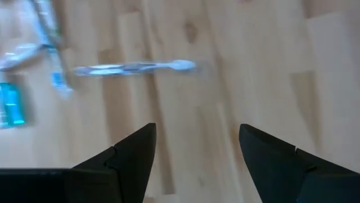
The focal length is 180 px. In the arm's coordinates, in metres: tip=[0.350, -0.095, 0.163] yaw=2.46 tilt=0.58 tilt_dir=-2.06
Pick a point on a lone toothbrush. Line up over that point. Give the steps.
Lone toothbrush: pixel (135, 67)
Going straight down, the gripper lands at: (202, 139)
Gap right in the image ≈ -0.097 m
Gap up in the image ≈ 0.108 m
Image right, in the arm's axes = (cos(yaw), sin(yaw)) = (cos(2.46), sin(2.46)) = (-0.777, 0.630)
Image up, in the arm's axes = (-sin(yaw), cos(yaw)) = (-0.630, -0.777)
Move = gap right × image right + gap up × image up = -0.097 × (-0.777, 0.630) + 0.108 × (-0.630, -0.777) = (0.007, -0.145) m
New position = tip + move = (0.350, -0.095) + (0.007, -0.145) = (0.357, -0.240) m
Distance to move = √(0.007² + (-0.145)²) = 0.145 m
Lined up to begin with (within 0.02 m)? 0.145 ≥ 0.02, so no
